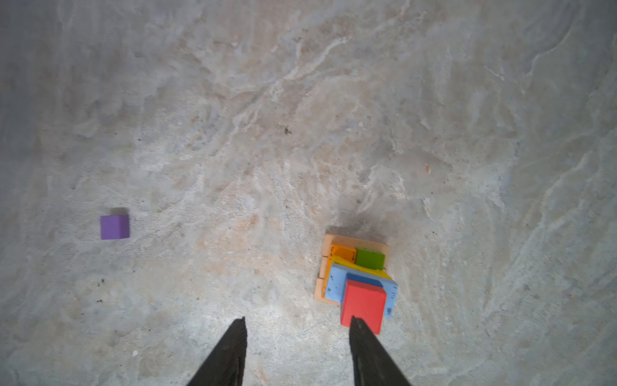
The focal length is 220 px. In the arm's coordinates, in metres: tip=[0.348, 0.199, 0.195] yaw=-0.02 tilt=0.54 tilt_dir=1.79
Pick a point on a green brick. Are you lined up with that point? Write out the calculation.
Green brick: at (369, 259)
Spot straight below the gripper: (314, 259)
Offset right in the image ~ 0.061 m
Offset up in the image ~ 0.006 m
Image right, in the arm's axes = (cos(yaw), sin(yaw)) = (cos(-0.02), sin(-0.02)) = (1.000, -0.020)
Image up, in the arm's axes = (-sin(yaw), cos(yaw)) = (0.020, 1.000)
Move = offset right * image right + offset up * image up = 0.061 * (1.000, -0.020) + 0.006 * (0.020, 1.000) = (0.061, 0.005) m
New position = tip + move = (0.348, 0.199) + (0.061, 0.005) = (0.409, 0.204) m
Length of the move = sqrt(0.061**2 + 0.005**2) = 0.061 m
Lined up (within 0.02 m)? 0.061 >= 0.02, so no
